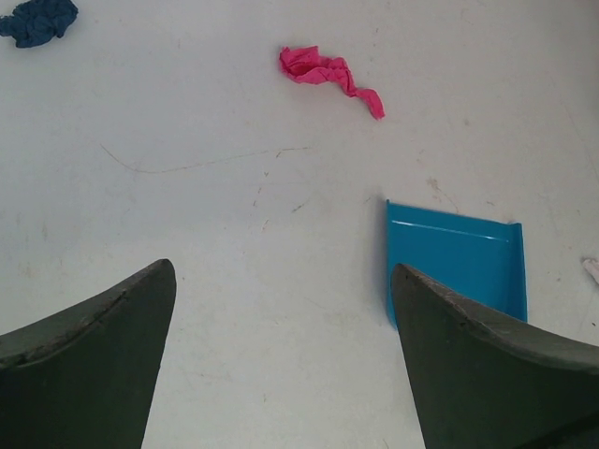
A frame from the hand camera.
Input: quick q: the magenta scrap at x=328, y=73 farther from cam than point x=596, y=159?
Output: nope
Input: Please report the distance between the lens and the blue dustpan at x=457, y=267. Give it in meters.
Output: approx. 0.343 meters
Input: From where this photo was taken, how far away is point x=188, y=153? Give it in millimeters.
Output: approx. 319 millimeters
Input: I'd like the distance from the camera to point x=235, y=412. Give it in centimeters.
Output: approx. 28.9 centimeters
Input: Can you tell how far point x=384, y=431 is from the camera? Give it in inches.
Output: approx. 12.1 inches
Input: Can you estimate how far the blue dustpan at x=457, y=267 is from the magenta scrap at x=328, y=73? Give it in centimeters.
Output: approx. 19.6 centimeters
